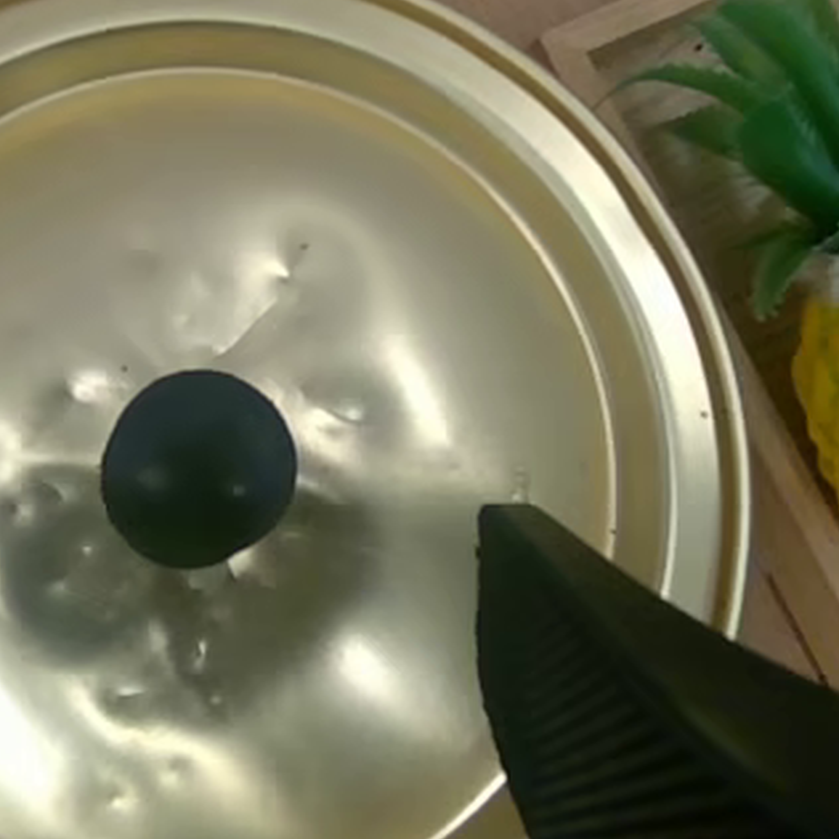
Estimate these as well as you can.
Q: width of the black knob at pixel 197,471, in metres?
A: About 0.028 metres.
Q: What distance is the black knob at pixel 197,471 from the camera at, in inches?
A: Looks like 5.6 inches.
